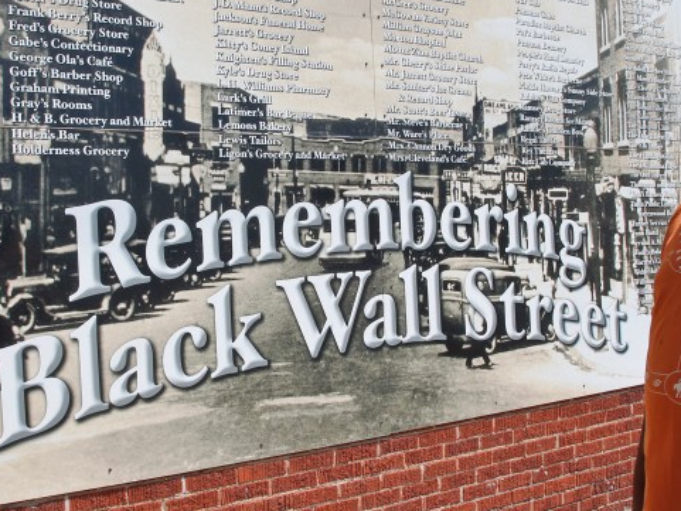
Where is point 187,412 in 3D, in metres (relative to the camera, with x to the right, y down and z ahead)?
(-0.66, 0.68, 4.12)

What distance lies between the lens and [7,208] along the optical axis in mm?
3694

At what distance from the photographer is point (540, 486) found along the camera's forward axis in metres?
5.51

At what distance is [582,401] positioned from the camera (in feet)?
18.9

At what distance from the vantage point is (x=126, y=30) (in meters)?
4.03

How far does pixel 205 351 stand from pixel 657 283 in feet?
7.45

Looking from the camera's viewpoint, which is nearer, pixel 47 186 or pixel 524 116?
pixel 47 186

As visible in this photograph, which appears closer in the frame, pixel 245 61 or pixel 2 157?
pixel 2 157

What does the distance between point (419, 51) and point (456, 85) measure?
31cm

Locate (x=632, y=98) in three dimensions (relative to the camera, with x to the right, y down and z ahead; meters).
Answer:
(1.93, -1.04, 6.26)

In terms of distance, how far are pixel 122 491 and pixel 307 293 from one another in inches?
49.2

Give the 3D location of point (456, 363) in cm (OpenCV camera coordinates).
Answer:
(62, 58, 512)

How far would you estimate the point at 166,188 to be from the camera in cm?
412

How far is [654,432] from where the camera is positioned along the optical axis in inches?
91.4

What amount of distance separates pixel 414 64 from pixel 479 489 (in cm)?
231

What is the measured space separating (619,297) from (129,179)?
134 inches

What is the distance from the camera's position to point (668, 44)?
6.52 metres

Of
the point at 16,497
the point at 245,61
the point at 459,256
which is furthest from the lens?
the point at 459,256

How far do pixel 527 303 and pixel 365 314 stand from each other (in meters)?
1.22

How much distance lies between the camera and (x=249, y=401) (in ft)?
14.1

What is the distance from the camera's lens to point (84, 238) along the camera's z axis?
3888mm

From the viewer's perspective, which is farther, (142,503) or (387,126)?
(387,126)

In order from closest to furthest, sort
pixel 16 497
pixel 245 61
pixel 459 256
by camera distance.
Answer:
1. pixel 16 497
2. pixel 245 61
3. pixel 459 256
